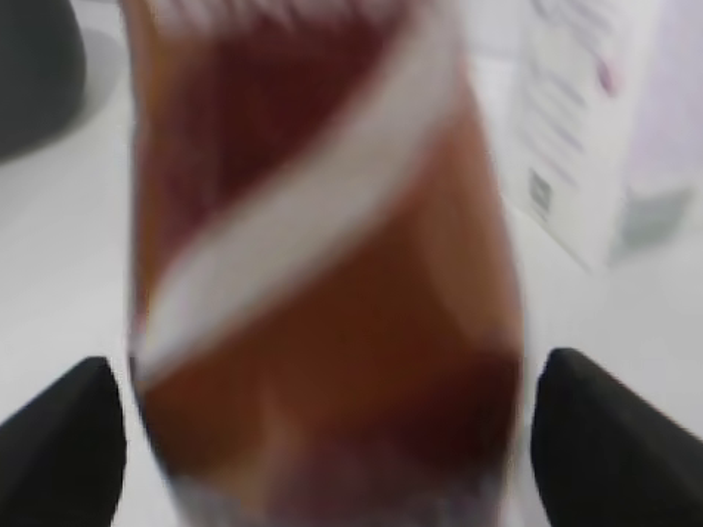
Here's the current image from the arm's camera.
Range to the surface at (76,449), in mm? Roughly 102 mm from the viewpoint.
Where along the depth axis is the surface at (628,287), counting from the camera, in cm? The surface at (628,287) sits about 18.9 cm away.
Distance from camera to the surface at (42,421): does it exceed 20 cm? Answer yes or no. no
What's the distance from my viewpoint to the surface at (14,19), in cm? Somewhere near 22.7 cm.
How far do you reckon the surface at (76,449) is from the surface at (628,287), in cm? I get 14.2 cm.
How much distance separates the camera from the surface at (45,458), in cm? 9.2 cm.
